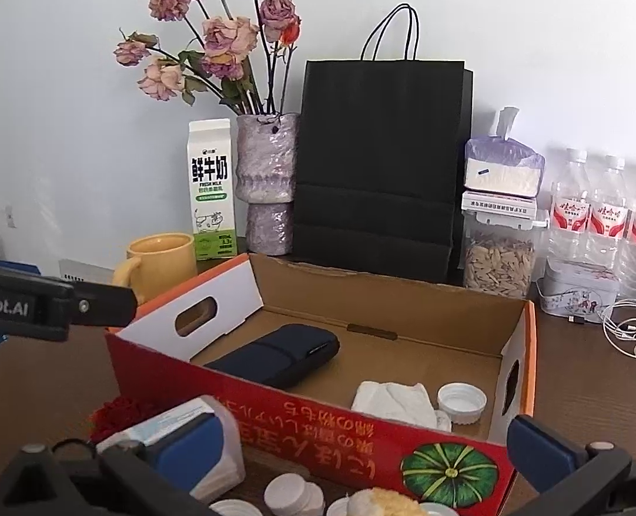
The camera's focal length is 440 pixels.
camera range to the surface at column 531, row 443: 3.9 inches.
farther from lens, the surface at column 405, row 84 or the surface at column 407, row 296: The surface at column 405, row 84.
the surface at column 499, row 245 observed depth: 21.7 inches.
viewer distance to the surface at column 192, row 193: 27.1 inches.
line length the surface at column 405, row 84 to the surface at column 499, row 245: 10.2 inches.
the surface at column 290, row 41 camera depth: 20.0 inches.
